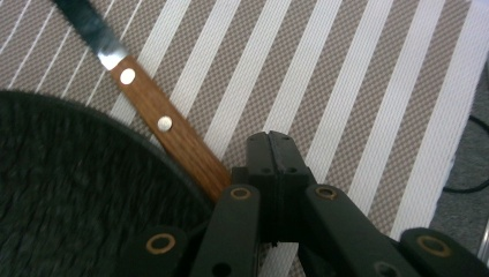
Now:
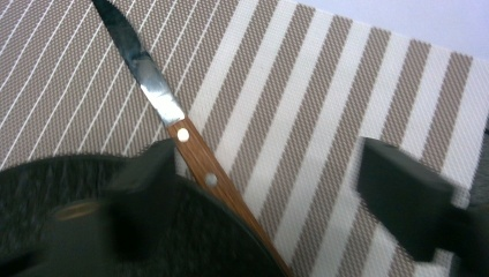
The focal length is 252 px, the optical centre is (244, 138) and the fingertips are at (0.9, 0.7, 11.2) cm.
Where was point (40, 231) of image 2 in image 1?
out of view
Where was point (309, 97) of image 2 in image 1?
[281, 41]
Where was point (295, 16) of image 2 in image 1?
out of view
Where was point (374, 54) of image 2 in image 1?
out of view
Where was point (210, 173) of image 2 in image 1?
[163, 116]
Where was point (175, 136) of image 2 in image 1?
[119, 78]
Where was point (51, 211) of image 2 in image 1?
out of view
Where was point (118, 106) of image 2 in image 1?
[52, 50]
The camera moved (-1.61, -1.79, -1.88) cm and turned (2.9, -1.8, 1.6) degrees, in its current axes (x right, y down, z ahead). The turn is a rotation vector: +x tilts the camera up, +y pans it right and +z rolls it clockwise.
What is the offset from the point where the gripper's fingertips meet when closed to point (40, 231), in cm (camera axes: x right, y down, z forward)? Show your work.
Same point in image 1: out of view, so can't triangulate
Depth by eye ≈ 11.9 cm
Right of the camera = (x - centre x) × depth / focal length = (40 - 244) × 11.9 / 252 = -9.6 cm
Down from the camera = (y - centre y) × depth / focal length = (231 - 138) × 11.9 / 252 = 4.4 cm
From the fingertips = (right, down, depth) - fingertips = (-9.6, 4.4, 11.9) - (0.9, 0.7, 11.2) = (-10.5, 3.7, 0.7) cm
Is that point where the fingertips would close? no
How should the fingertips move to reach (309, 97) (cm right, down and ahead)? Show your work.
Same point in image 1: (281, 41)
Lens distortion: small
Without the rotation = (281, 41) rotated by (-2.9, 1.8, -1.6) degrees = (286, 54)
Parallax in y = 54 - 97 = -43 px
Pixels from centre = 54 - 138 = -84 px
Depth = (focal length × move down - pixels from centre × move ahead) / parallax = (252 × (-1.79) - (-84) × (-1.88)) / (-43) = (-451.08 - 157.92) / (-43) = -609 / (-43) = 14.2 cm
Right of the camera = (x - centre x) × depth / focal length = (309 - 244) × 14.2 / 252 = 3.7 cm
Down from the camera = (y - centre y) × depth / focal length = (97 - 138) × 14.2 / 252 = -2.3 cm
From the fingertips = (right, down, depth) - fingertips = (3.7, -2.3, 14.2) - (0.9, 0.7, 11.2) = (2.8, -3.0, 3.0) cm
Is that point where the fingertips would close? no
